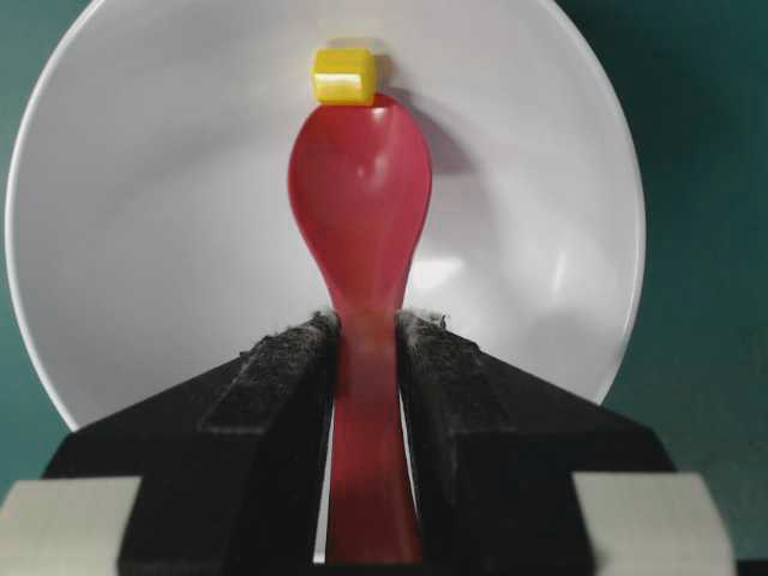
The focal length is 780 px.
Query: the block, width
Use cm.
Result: Probably around 1.7 cm.
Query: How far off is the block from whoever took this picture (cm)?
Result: 19.8 cm, roughly.
